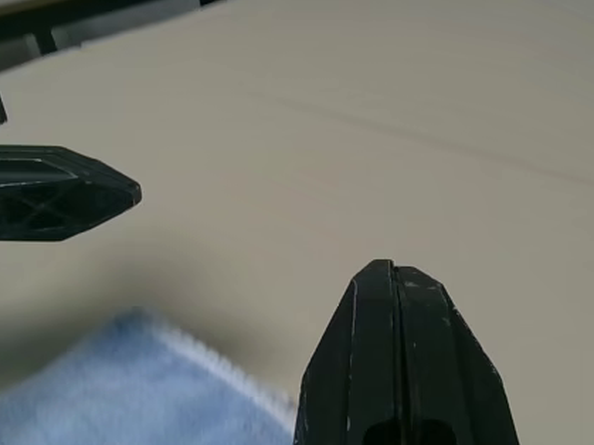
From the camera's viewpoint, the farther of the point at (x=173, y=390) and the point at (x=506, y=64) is the point at (x=506, y=64).
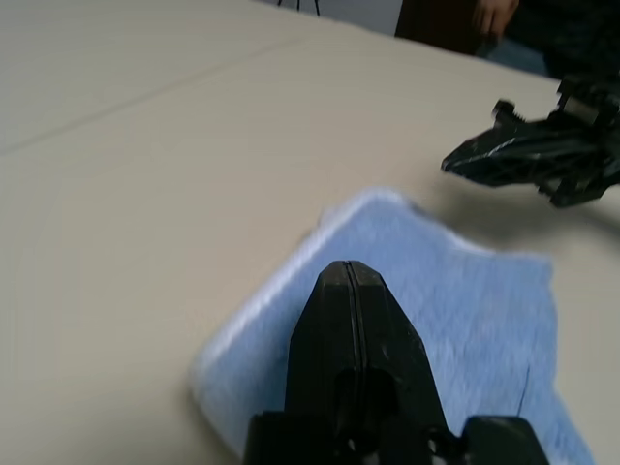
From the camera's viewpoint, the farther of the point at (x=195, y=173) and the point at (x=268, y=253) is the point at (x=195, y=173).
